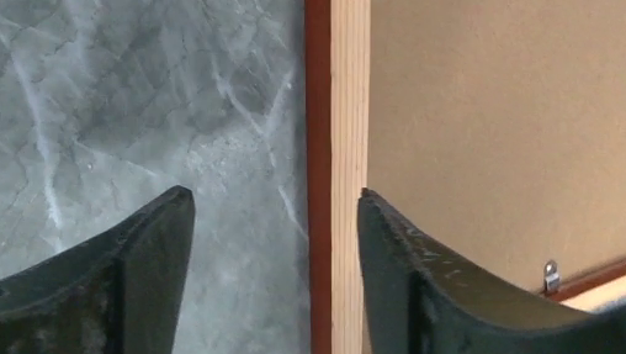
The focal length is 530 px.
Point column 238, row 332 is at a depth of 0.212 metres.
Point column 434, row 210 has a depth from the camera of 0.221 metres.
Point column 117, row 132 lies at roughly 0.160 metres from the camera.
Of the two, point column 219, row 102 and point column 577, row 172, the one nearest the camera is point column 219, row 102.
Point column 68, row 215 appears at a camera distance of 0.163 metres.
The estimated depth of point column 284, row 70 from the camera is 0.177 metres.
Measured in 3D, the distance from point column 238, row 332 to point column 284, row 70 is 0.104 metres.
